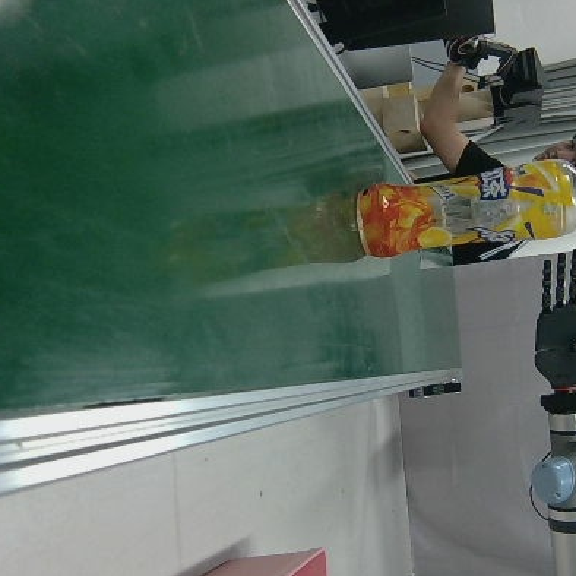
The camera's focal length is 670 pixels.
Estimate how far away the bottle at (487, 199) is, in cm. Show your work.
Real size ~ 6.2 cm
Opposite edges: (484, 173), (494, 243)
Size in the image = sqrt((494 - 484)**2 + (243 - 173)**2) = 71 px
Distance from the camera = focal length * real size / size in the image = 670 * 6.2 / 71 = 58.5 cm
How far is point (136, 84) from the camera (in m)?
0.237
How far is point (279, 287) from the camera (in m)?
0.373
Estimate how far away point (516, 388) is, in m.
1.735
